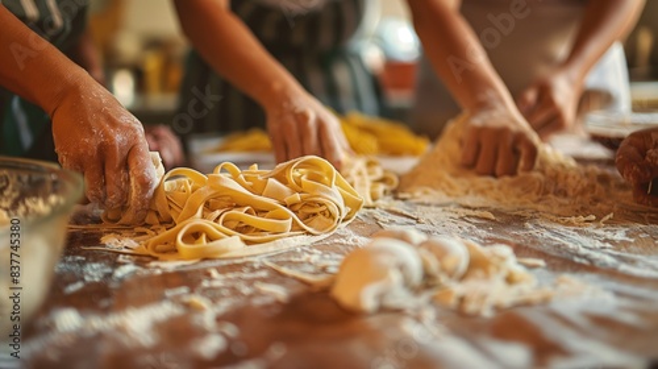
(1) Verify: the yellow pasta dough located at [242, 208] has smaller depth from the camera than the small dough piece located at [378, 276]. Return JSON.
Solution: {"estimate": false}
(2) I'm checking: the spot at [479, 86] further than 170 centimeters from the camera? Return JSON.
Solution: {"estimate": false}
(3) Is the spot at [474, 154] more than 86 centimeters from where the picture was taken? Return JSON.
Solution: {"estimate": true}
(4) How far does the camera sit from the spot at [133, 142], in centimeters? Return JSON.
Solution: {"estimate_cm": 86.8}
(5) Distance of the yellow pasta dough located at [242, 208] relative to the small dough piece located at [378, 276], in centimeters? Return JSON.
Solution: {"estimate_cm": 22.1}
(6) How far back from the lens is the spot at [484, 123], in centimeters? Return JSON.
Solution: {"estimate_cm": 108.1}
